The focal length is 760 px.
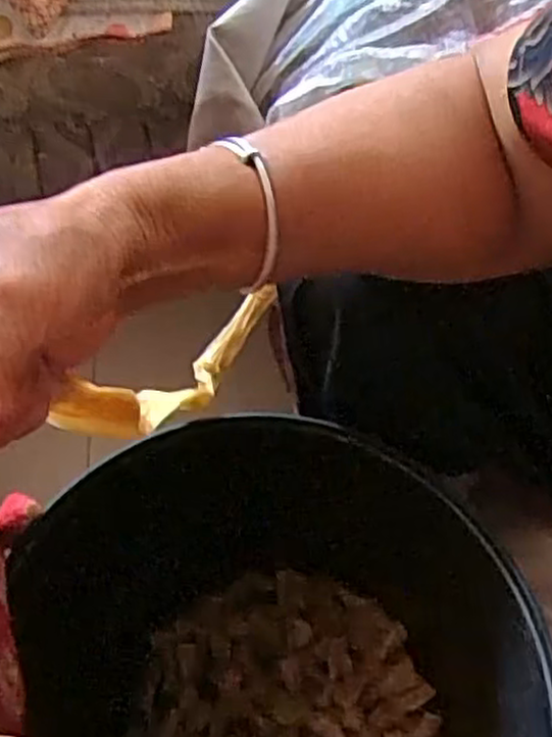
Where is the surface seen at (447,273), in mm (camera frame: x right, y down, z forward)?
(78, -44, 354)

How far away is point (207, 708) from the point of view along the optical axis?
2.255 ft

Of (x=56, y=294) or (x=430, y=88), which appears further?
(x=430, y=88)

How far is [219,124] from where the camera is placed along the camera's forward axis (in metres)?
0.599

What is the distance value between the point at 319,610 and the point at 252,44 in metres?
0.482

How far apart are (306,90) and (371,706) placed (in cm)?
49.2

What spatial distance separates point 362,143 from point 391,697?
19.70 inches

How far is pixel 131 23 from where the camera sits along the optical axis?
621 millimetres

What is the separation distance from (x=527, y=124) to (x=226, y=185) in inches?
4.90

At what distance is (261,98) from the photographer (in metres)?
0.580

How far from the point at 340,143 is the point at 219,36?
31.0 centimetres

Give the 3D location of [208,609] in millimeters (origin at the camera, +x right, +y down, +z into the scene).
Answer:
(-65, 229, 748)

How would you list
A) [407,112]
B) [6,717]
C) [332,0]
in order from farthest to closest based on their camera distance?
[332,0]
[6,717]
[407,112]

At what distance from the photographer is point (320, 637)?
0.686 meters

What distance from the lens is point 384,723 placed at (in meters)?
0.641

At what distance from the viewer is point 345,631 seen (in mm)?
684

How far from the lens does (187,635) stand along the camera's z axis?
2.436ft

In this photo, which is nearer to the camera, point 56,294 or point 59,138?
point 56,294

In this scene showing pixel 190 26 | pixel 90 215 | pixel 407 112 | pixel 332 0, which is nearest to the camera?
pixel 90 215

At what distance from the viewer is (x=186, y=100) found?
0.721m

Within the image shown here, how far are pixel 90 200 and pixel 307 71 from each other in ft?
1.156

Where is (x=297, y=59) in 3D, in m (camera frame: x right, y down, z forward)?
(0.016, -0.233, 0.563)

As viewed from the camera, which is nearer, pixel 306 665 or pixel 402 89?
pixel 402 89
